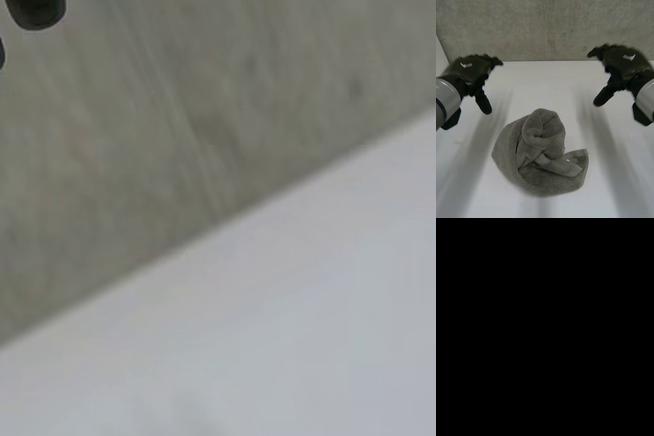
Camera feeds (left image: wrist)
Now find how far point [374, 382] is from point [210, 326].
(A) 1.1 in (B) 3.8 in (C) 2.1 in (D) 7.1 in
(D) 7.1 in
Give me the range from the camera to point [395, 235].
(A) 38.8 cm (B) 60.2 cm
(B) 60.2 cm
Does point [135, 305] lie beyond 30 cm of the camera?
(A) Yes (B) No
(A) Yes
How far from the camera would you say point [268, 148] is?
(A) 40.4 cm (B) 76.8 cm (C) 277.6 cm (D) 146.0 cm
(B) 76.8 cm
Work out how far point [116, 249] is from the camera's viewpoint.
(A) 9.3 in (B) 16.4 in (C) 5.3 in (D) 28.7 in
(D) 28.7 in
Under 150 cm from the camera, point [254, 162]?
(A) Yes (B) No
(A) Yes
